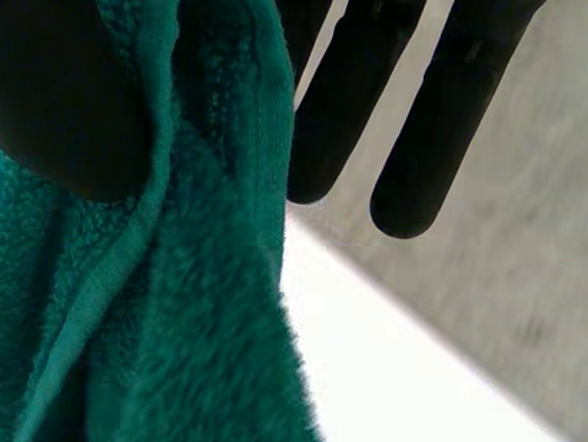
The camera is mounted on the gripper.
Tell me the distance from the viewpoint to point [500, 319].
64.2 centimeters
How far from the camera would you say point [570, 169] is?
59.6 centimeters
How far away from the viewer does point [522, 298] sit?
62.9 centimeters
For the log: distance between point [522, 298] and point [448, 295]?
7.7 centimeters
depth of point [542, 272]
61.6 centimeters
